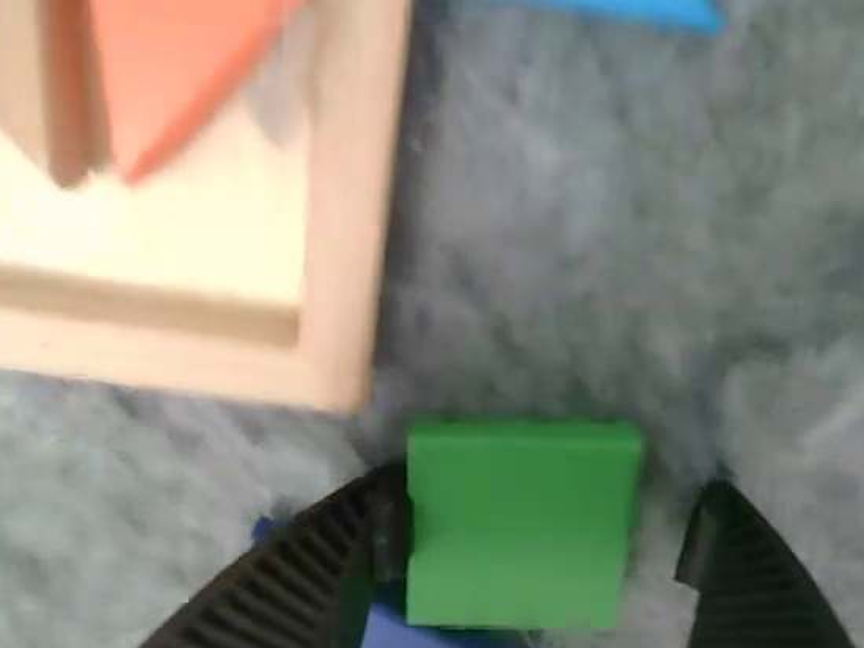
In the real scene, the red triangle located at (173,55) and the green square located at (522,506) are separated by seventy-nine millimetres, point to point.
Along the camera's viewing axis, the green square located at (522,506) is one hundred thirteen millimetres out.
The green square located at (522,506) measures thirty-five millimetres across.
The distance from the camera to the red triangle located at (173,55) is eighty-six millimetres.
